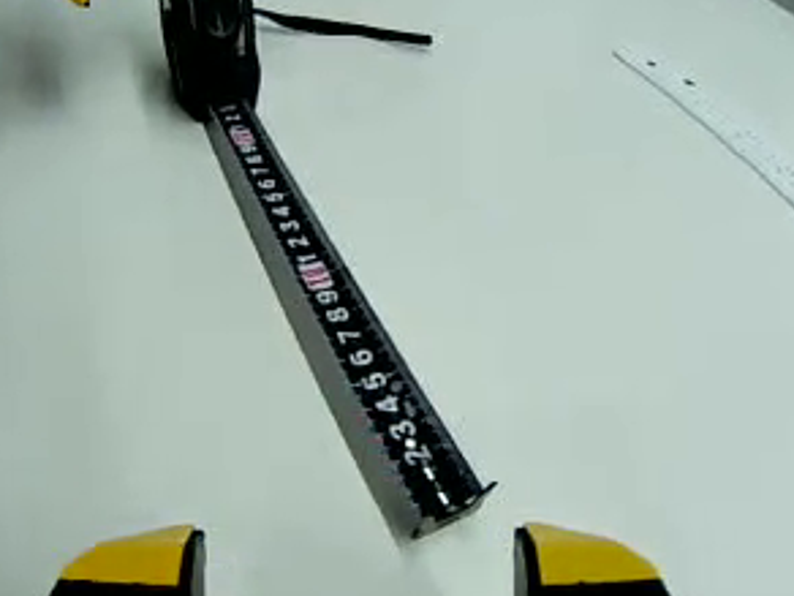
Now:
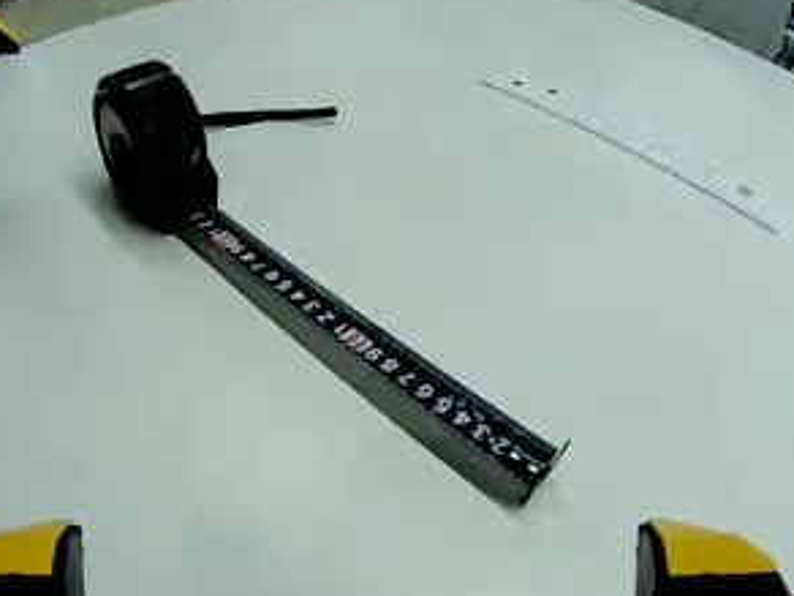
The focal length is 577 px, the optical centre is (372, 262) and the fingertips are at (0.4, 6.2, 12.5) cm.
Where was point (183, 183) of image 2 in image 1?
[228, 72]
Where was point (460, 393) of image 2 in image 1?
[402, 374]
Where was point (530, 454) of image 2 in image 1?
[447, 481]
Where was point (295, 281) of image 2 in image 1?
[287, 195]
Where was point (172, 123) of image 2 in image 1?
[210, 5]
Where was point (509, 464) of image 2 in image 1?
[415, 482]
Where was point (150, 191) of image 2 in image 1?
[185, 71]
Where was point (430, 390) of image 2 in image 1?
[369, 358]
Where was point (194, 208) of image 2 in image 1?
[230, 99]
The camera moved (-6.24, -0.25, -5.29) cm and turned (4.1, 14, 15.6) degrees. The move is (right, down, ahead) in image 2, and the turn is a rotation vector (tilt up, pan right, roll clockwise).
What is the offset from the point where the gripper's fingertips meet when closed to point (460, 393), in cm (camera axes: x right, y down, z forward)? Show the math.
In image 1: (402, 374)
Lens distortion: small
Corrected for the turn = (402, 374) rotated by (-4.1, -14, -15.6) degrees = (297, 426)
Parallax in x = 297 - 460 = -163 px
Pixels from centre = 297 - 372 = -75 px
Depth = (focal length · move right - pixels from centre · move ahead) / parallax = (577 · (-6.24) - (-75) · (-5.29)) / (-163) = (-3600.48 - 396.75) / (-163) = -3997.23 / (-163) = 24.5 cm
Right of the camera ≈ 3.9 cm
Down from the camera ≈ 5.7 cm
Offset = (right, down, depth) - fingertips = (3.9, 5.7, 24.5) - (0.4, 6.2, 12.5) = (3.5, -0.5, 12.0) cm
Is that point where the fingertips would close? no
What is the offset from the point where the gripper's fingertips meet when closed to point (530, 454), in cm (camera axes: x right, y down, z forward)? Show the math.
In image 1: (447, 481)
Lens distortion: large, but it mostly cancels out here
Corrected for the turn = (447, 481) rotated by (-4.1, -14, -15.6) degrees = (370, 516)
Parallax in x = 370 - 530 = -160 px
Pixels from centre = 370 - 372 = -2 px
Depth = (focal length · move right - pixels from centre · move ahead) / parallax = (577 · (-6.24) - (-2) · (-5.29)) / (-160) = (-3600.48 - 10.58) / (-160) = -3611.06 / (-160) = 22.6 cm
Right of the camera ≈ 6.6 cm
Down from the camera ≈ 8.0 cm
Offset = (right, down, depth) - fingertips = (6.6, 8.0, 22.6) - (0.4, 6.2, 12.5) = (6.2, 1.8, 10.1) cm
Is that point where the fingertips would close? no
